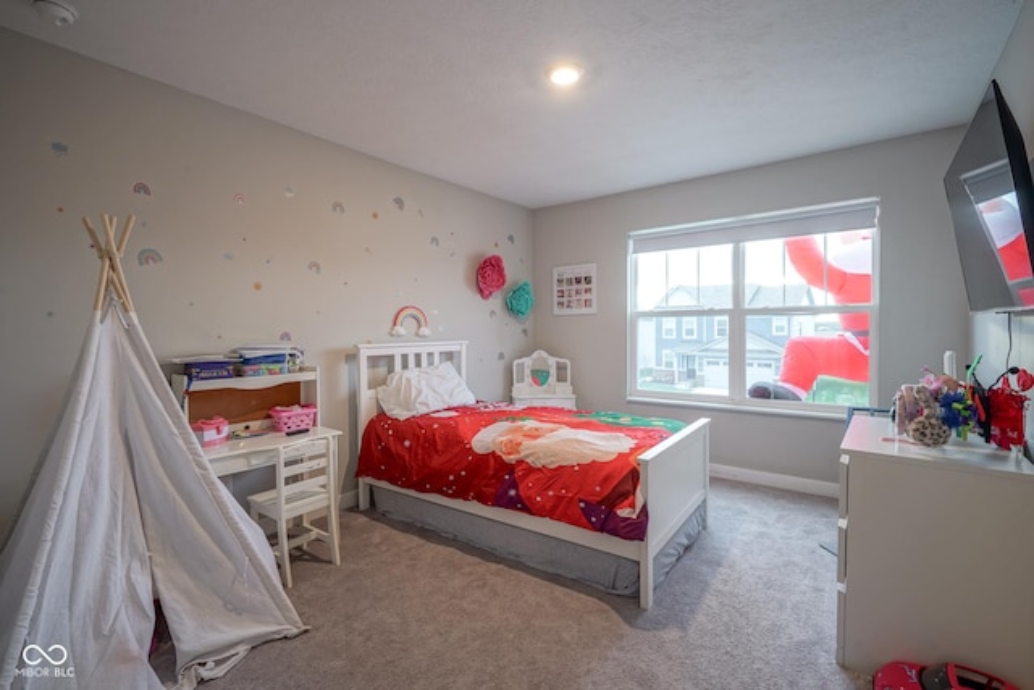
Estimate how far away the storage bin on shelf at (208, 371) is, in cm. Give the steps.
Opposite edges: (181, 371), (235, 368)
Real size ≈ 28.4 cm
Apparent size = √((235 − 181)² + (371 − 368)²) = 54 px
Focal length ≈ 460 px
Depth = focal length × real size / apparent size = 460 × 28.4 / 54 = 241.9 cm
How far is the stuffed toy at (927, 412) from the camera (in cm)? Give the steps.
Opposite edges: (927, 387), (927, 447)
Real size ≈ 22.7 cm
Apparent size = 447 − 387 = 60 px
Depth = focal length × real size / apparent size = 460 × 22.7 / 60 = 174.0 cm
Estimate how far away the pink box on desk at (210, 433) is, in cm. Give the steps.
Opposite edges: (192, 429), (229, 429)
Real size ≈ 19.7 cm
Apparent size = 229 − 192 = 37 px
Depth = focal length × real size / apparent size = 460 × 19.7 / 37 = 244.9 cm
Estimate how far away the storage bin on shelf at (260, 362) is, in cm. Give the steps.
Opposite edges: (239, 366), (288, 362)
Real size ≈ 28.0 cm
Apparent size = √((288 − 239)² + (366 − 362)²) = 49 px
Depth = focal length × real size / apparent size = 460 × 28.0 / 49 = 262.9 cm
